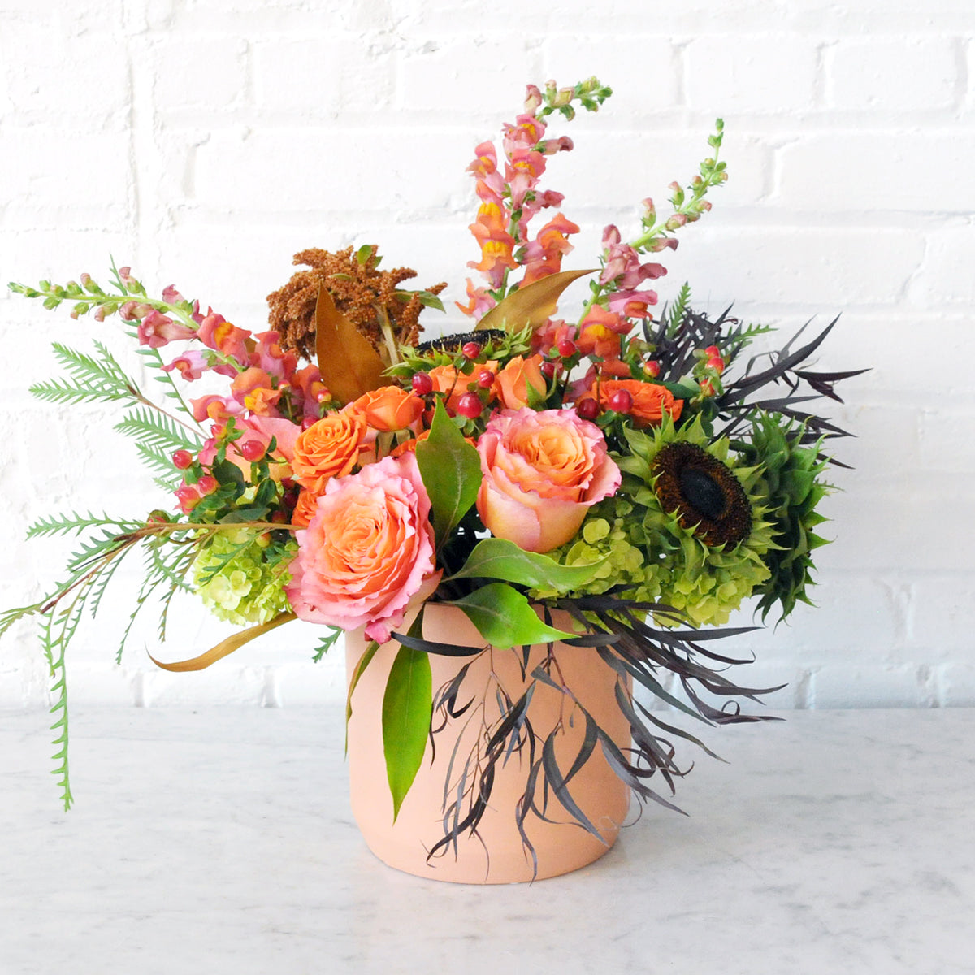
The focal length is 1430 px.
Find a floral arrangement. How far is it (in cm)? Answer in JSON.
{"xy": [468, 465], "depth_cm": 70.2}
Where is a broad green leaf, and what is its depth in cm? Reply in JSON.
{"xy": [405, 717], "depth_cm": 71.6}
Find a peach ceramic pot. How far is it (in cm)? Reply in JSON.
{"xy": [508, 778], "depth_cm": 77.2}
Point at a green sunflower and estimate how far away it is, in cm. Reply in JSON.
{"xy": [695, 521], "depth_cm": 71.6}
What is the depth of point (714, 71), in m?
1.05
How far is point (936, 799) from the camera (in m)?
0.91
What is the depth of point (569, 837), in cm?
79.9
